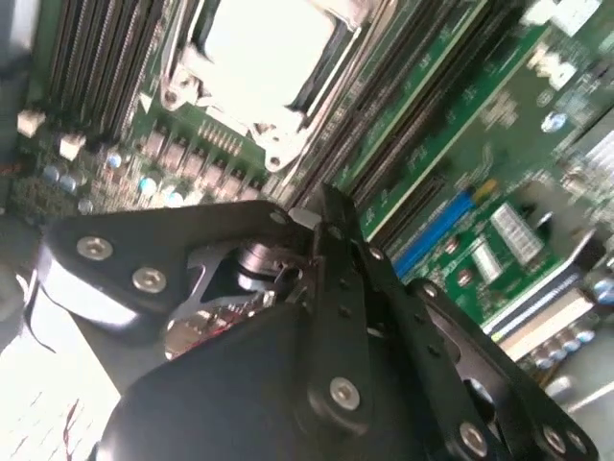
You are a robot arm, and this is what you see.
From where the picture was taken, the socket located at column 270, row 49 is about 0.154 m away.
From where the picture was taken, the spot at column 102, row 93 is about 0.176 m away.
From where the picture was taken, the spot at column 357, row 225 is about 0.146 m away.
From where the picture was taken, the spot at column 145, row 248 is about 0.082 m away.
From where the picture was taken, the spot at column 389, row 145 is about 0.174 m away.
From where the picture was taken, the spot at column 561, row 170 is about 0.173 m away.
